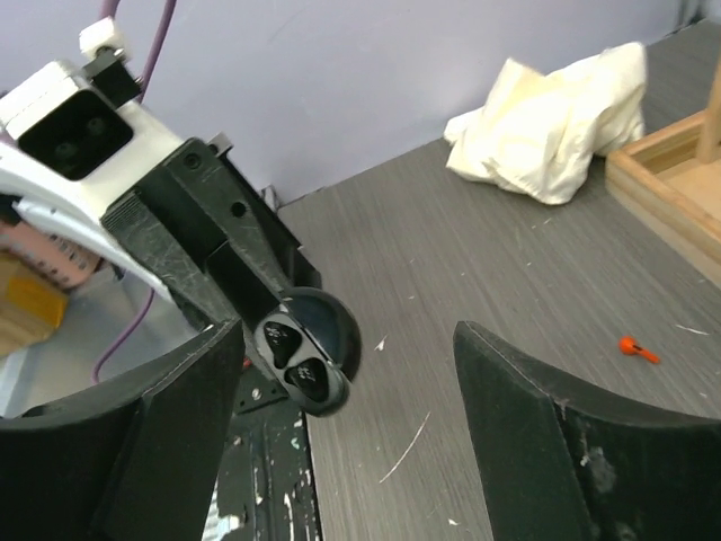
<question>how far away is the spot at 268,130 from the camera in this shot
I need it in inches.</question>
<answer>~27.4in</answer>
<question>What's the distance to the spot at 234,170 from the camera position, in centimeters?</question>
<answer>~22.7cm</answer>
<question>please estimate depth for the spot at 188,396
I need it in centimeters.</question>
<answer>~10.2cm</answer>
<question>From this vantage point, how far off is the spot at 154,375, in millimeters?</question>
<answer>~94mm</answer>
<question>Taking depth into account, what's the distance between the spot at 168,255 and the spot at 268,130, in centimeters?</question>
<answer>~53.7cm</answer>
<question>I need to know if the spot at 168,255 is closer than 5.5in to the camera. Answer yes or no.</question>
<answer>no</answer>
